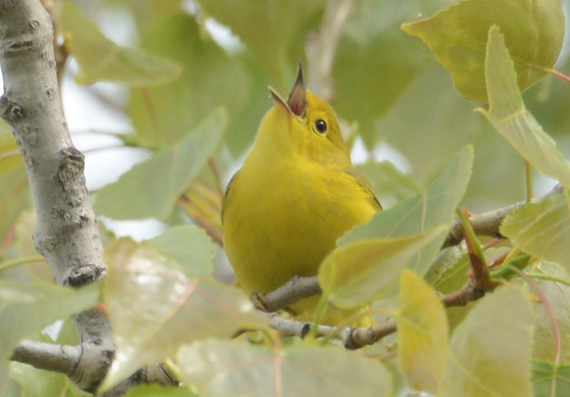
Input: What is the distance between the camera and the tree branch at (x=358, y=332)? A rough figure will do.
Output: Its depth is about 16 in.
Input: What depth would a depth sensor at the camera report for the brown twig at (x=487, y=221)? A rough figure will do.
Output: It's roughly 17 in from the lens.
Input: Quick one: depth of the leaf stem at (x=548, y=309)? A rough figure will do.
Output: That's 16 in.
